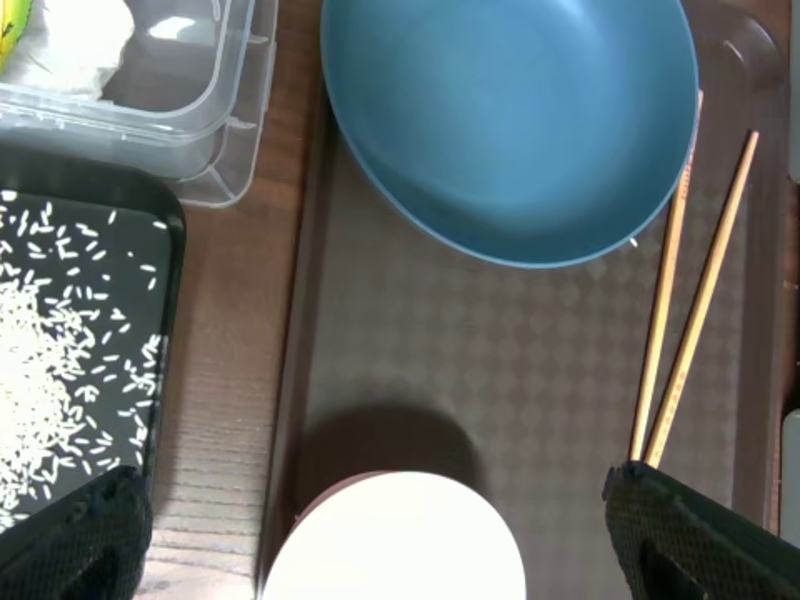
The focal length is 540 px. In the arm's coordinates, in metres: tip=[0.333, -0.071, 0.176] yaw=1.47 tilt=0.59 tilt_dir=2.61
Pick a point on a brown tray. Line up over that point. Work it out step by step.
Brown tray: pixel (460, 375)
Where the gripper would land: (273, 395)
Gap right in the image: about 0.100 m
Gap up in the image: about 0.009 m
Image right, in the arm's axes = (cos(yaw), sin(yaw)) = (cos(1.47), sin(1.47)) = (0.101, 0.995)
Image up, in the arm's axes = (-sin(yaw), cos(yaw)) = (-0.995, 0.101)
Move = gap right * image right + gap up * image up = 0.100 * (0.101, 0.995) + 0.009 * (-0.995, 0.101) = (0.001, 0.100) m
Target = tip + move = (0.333, -0.071) + (0.001, 0.100) = (0.334, 0.029) m
Distance to move = sqrt(0.001^2 + 0.100^2) = 0.100 m
Lined up before moving (within 0.02 m)? 0.100 >= 0.02, so no
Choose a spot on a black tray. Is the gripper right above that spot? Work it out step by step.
Black tray: pixel (87, 189)
Where the gripper would land: (273, 395)
Gap right in the image: about -0.088 m
Gap up in the image: about 0.097 m
Image right, in the arm's axes = (cos(yaw), sin(yaw)) = (cos(1.47), sin(1.47)) = (0.101, 0.995)
Image up, in the arm's axes = (-sin(yaw), cos(yaw)) = (-0.995, 0.101)
Move = gap right * image right + gap up * image up = -0.088 * (0.101, 0.995) + 0.097 * (-0.995, 0.101) = (-0.105, -0.078) m
Target = tip + move = (0.333, -0.071) + (-0.105, -0.078) = (0.228, -0.149) m
Distance to move = sqrt((-0.105)^2 + (-0.078)^2) = 0.131 m
Lined up (within 0.02 m)? 0.131 >= 0.02, so no
